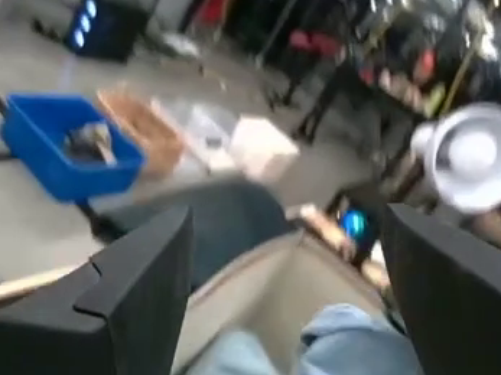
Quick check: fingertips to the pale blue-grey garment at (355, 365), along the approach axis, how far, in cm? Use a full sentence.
The forward offset of the pale blue-grey garment at (355, 365) from the gripper's fingertips along the gripper's axis is 12.5 cm.
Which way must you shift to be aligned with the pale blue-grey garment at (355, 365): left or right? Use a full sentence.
Compared with the jaws, the pale blue-grey garment at (355, 365) is off to the right.
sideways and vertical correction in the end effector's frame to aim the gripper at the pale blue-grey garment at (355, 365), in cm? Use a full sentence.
To center the pale blue-grey garment at (355, 365) on the tool axis, the gripper moves 5.6 cm right and 16.8 cm down.
